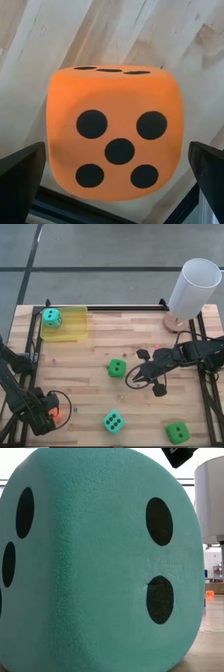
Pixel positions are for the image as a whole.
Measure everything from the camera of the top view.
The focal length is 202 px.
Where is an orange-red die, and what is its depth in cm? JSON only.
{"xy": [113, 130], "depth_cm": 10.8}
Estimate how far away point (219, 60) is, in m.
0.18
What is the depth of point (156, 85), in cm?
10.8
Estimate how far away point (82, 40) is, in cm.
16.8
